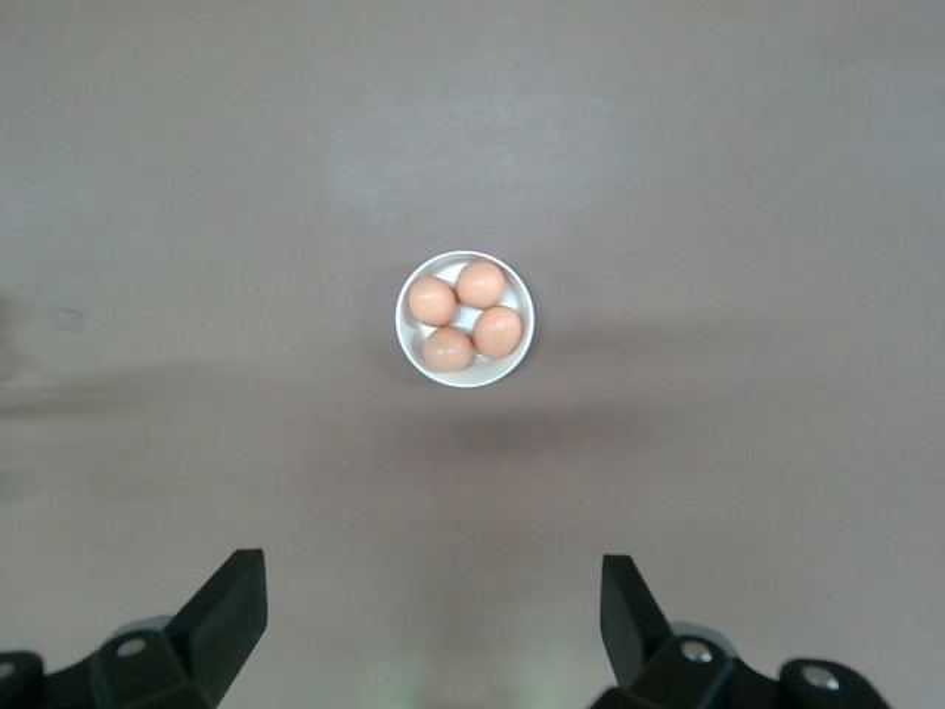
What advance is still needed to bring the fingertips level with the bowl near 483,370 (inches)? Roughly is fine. 14 in
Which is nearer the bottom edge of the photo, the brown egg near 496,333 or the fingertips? the fingertips
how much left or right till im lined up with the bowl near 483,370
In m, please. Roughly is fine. 0.02 m right
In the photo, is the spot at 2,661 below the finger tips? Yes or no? yes
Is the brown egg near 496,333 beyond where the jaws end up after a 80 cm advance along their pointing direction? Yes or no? no
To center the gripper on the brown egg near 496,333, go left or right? right
